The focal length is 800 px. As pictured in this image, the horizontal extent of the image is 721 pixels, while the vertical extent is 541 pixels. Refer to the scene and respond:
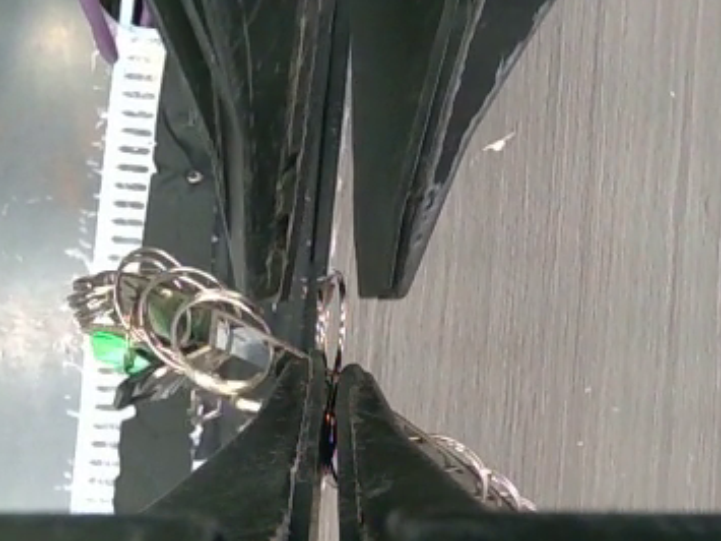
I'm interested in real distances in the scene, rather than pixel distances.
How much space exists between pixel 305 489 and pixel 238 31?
0.064m

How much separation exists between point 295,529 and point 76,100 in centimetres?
44.6

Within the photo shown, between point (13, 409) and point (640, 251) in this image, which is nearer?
point (13, 409)

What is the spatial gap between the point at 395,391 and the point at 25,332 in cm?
22.3

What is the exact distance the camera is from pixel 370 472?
0.090m

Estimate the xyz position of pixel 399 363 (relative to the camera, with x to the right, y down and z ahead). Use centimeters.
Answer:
(2.4, 5.8, 49.6)

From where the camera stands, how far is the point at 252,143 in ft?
0.415

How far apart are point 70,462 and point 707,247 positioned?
42.8cm

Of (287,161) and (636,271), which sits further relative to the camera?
(636,271)

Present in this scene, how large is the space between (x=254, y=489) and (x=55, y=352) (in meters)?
0.413

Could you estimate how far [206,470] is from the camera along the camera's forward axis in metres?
0.091

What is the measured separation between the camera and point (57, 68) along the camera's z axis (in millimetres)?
469

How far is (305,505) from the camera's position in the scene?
0.082m

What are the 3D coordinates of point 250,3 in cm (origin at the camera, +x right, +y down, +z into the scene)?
(-1.5, -3.7, 11.0)

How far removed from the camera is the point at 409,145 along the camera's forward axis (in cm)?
13.7

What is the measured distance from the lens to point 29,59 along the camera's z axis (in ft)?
1.532

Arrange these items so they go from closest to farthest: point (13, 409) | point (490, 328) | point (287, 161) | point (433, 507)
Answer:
1. point (433, 507)
2. point (287, 161)
3. point (13, 409)
4. point (490, 328)

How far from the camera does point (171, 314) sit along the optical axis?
18.7 cm

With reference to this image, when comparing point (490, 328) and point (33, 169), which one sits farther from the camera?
point (490, 328)

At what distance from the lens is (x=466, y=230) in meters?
0.507

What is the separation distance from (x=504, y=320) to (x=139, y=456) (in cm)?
23.9

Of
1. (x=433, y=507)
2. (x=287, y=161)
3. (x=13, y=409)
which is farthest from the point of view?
(x=13, y=409)

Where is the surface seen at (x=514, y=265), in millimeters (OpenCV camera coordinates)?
(98, -3, 511)
